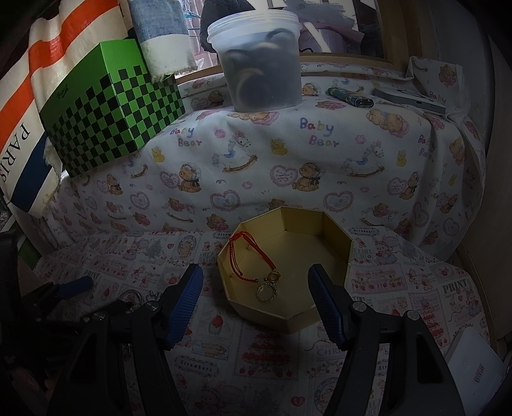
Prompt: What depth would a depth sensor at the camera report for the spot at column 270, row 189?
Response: About 21.0 centimetres.

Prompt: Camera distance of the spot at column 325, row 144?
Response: About 16.2 centimetres.

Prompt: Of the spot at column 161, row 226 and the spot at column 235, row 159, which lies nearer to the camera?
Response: The spot at column 235, row 159.

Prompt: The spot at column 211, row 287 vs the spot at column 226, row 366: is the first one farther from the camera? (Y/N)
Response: Y.

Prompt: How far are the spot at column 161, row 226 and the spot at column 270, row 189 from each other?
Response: About 18.2 centimetres.

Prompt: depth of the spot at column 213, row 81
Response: About 22.8 centimetres.

